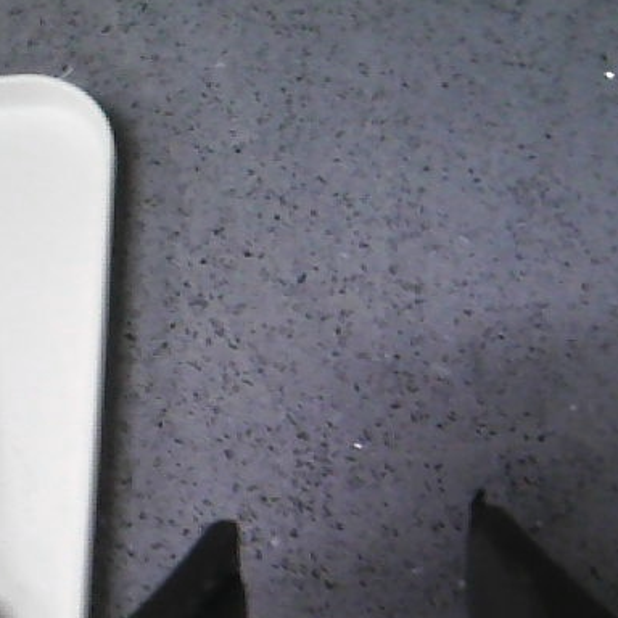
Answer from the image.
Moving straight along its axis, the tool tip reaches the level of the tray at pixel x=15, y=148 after 8 inches.
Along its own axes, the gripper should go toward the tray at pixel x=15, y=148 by 5 inches left and 2 inches up.
